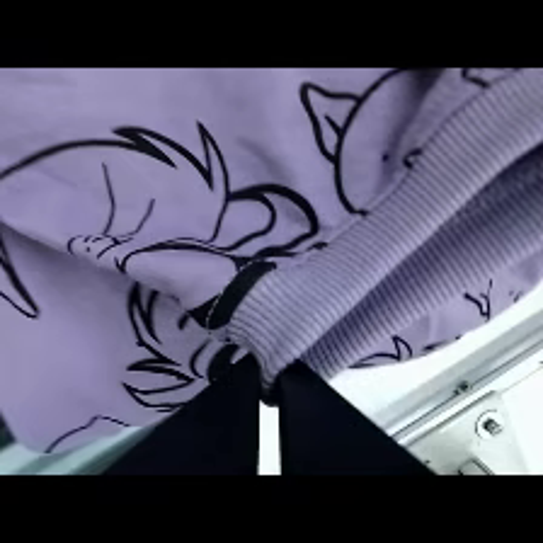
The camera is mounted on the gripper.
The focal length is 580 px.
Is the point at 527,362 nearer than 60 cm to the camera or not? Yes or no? Yes.
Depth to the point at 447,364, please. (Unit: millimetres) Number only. 355
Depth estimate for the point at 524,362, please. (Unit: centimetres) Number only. 36.5
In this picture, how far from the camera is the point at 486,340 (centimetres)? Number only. 35.8
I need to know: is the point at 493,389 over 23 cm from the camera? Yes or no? Yes.
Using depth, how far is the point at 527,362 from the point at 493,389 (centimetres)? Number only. 2.8
